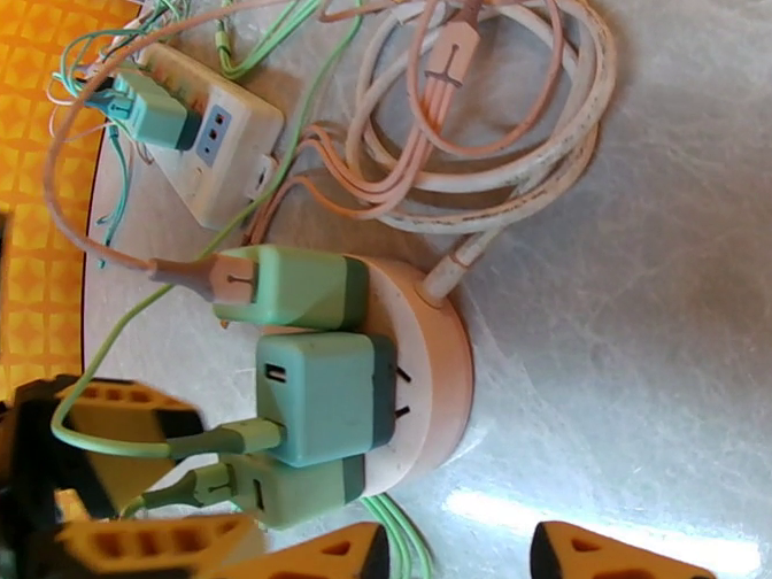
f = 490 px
Q1. Per the end effector's camera, does it need to go up or down to point at the power strip at (217, 176)? Answer in a sentence.
A1. Go up to aim at the power strip at (217, 176).

Q2. In this image, is the teal adapter at (325, 384) less than 6 inches from the tips of the fingers? Answer yes or no.
A2. Yes.

Q3. The power strip at (217, 176) sideways from the fingers: how far? Use inches. Roughly is fine. Tell me briefly.
A3. For the power strip at (217, 176): 5 inches to the left.

Q4. What's the approach-axis offset to the power strip at (217, 176) from the fingertips? Use inches. Roughly is fine. Answer in a sentence.
A4. That'd be 7 inches.

